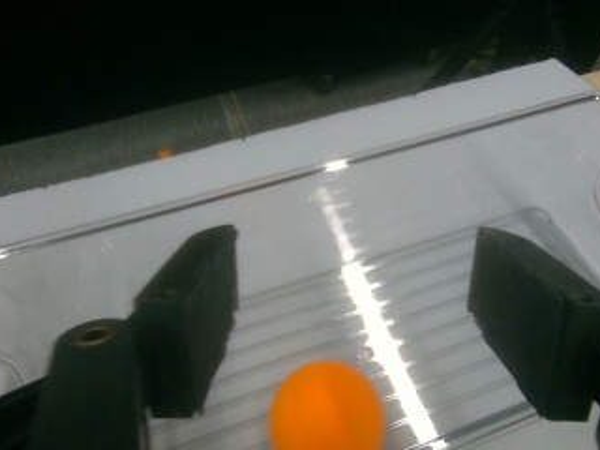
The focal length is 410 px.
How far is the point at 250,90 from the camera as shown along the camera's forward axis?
1366 mm

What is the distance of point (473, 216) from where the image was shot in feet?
0.694

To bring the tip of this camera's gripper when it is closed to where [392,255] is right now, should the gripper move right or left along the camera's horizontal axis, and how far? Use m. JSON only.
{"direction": "right", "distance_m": 0.034}

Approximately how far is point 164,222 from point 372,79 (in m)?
1.381

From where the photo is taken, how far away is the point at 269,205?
0.156 meters

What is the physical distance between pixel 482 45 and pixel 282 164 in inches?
47.51

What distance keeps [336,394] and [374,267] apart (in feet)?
0.269

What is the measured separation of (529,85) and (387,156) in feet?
0.667

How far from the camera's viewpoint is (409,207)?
0.187 meters

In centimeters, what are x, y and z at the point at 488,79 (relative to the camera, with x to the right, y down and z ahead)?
(14.0, -10.8, 29.4)

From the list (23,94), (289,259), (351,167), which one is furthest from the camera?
(23,94)

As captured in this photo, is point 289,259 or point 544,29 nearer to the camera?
point 289,259

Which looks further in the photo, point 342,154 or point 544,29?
point 544,29

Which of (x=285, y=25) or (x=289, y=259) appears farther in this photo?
(x=285, y=25)

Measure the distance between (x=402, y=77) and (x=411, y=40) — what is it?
0.176 metres

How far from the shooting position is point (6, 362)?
14.3 centimetres

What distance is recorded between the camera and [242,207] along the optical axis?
15.2 centimetres

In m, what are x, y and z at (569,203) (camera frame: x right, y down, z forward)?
(0.138, -0.011, 0.201)

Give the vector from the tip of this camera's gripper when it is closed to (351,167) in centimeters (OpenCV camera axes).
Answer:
(0.6, -2.8, 4.1)

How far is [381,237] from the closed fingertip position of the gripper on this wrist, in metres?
0.094

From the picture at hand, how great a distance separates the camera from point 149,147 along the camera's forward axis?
125.0 cm

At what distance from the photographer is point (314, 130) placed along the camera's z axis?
0.894 feet

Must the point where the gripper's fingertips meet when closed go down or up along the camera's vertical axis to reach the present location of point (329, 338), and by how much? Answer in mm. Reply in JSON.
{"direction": "down", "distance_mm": 45}

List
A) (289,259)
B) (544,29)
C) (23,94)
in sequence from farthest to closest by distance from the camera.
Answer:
1. (544,29)
2. (23,94)
3. (289,259)

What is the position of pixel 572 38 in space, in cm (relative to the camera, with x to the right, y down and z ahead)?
(74.5, -51.0, 107.0)

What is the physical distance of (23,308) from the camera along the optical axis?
15.3 centimetres

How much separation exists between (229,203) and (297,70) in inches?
44.81
